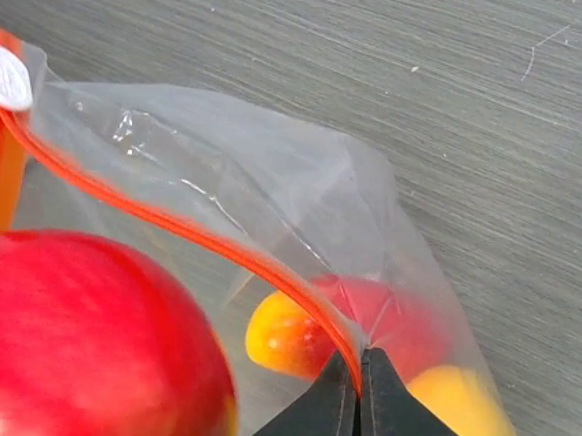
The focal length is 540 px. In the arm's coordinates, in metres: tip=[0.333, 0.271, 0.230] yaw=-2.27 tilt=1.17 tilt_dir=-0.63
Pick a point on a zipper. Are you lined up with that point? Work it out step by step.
Zipper: at (6, 128)
Where the gripper would land if lowered vertically: (415, 412)
Error right in the picture: about -0.081 m
Error up in the picture: about 0.051 m
Picture right, in the arm's axes = (cos(yaw), sin(yaw)) = (cos(-2.27), sin(-2.27)) = (-0.644, -0.765)
Picture up, in the arm's axes = (-sin(yaw), cos(yaw)) = (0.765, -0.644)
Move = error right * picture right + error up * picture up = -0.081 * (-0.644, -0.765) + 0.051 * (0.765, -0.644) = (0.091, 0.029) m
Target = tip + move = (0.333, 0.271) + (0.091, 0.029) = (0.424, 0.300) m
Length of the move = sqrt(0.091^2 + 0.029^2) = 0.096 m
Lined up (within 0.02 m)? 0.096 >= 0.02, so no
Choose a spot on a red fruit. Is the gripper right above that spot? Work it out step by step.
Red fruit: at (69, 341)
Where the gripper would land if lowered vertically: (415, 412)
Error right in the picture: about -0.042 m
Error up in the picture: about -0.006 m (measured in the arm's xy plane; from this camera angle, the point appears above the landing spot)
Picture right, in the arm's axes = (cos(yaw), sin(yaw)) = (cos(-2.27), sin(-2.27)) = (-0.644, -0.765)
Picture up, in the arm's axes = (-sin(yaw), cos(yaw)) = (0.765, -0.644)
Move = error right * picture right + error up * picture up = -0.042 * (-0.644, -0.765) + (-0.006) * (0.765, -0.644) = (0.022, 0.036) m
Target = tip + move = (0.333, 0.271) + (0.022, 0.036) = (0.355, 0.307) m
Length of the move = sqrt(0.022^2 + 0.036^2) = 0.042 m
Lined up (within 0.02 m)? 0.042 >= 0.02, so no
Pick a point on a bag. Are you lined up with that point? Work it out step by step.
Bag: at (253, 201)
Where the gripper would land if lowered vertically: (415, 412)
Error right in the picture: about -0.110 m
Error up in the picture: about 0.146 m
Picture right, in the arm's axes = (cos(yaw), sin(yaw)) = (cos(-2.27), sin(-2.27)) = (-0.644, -0.765)
Picture up, in the arm's axes = (-sin(yaw), cos(yaw)) = (0.765, -0.644)
Move = error right * picture right + error up * picture up = -0.110 * (-0.644, -0.765) + 0.146 * (0.765, -0.644) = (0.183, -0.010) m
Target = tip + move = (0.333, 0.271) + (0.183, -0.010) = (0.516, 0.261) m
Length of the move = sqrt(0.183^2 + (-0.010)^2) = 0.183 m
Lined up (within 0.02 m)? 0.183 >= 0.02, so no
